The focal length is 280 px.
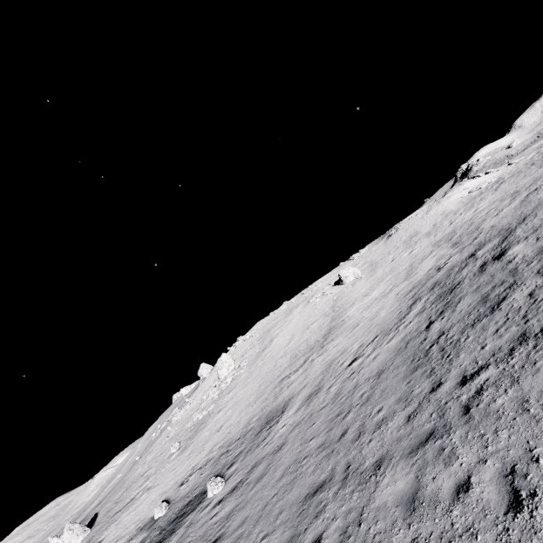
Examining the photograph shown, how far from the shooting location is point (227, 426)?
26.4 m

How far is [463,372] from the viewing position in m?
8.81

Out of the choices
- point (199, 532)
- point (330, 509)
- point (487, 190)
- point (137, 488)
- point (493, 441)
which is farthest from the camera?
point (487, 190)

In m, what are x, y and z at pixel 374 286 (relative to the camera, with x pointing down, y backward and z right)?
(1.83, -32.84, 12.21)

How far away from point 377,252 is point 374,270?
33.7ft

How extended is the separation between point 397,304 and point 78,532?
39.1m

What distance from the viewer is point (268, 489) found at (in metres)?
11.5

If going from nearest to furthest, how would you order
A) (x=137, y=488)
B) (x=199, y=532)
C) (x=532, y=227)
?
1. (x=199, y=532)
2. (x=532, y=227)
3. (x=137, y=488)

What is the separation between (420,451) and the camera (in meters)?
7.24

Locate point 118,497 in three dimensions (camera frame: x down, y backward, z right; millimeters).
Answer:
(27214, -33487, -18398)

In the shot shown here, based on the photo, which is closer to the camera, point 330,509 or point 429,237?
point 330,509

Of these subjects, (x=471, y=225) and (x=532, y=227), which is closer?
(x=532, y=227)

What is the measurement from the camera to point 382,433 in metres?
9.14

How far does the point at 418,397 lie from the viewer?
9420 mm

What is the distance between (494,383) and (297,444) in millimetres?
9259

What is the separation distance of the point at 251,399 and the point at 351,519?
22515 millimetres

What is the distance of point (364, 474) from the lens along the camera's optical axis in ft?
26.4

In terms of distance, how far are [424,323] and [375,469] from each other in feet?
29.8

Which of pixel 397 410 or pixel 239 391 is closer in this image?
pixel 397 410

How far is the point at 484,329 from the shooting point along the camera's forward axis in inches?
398

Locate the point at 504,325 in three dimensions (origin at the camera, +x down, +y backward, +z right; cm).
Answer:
(186, -939, 794)

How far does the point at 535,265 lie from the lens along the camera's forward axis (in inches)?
450

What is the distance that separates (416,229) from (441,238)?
1431 cm
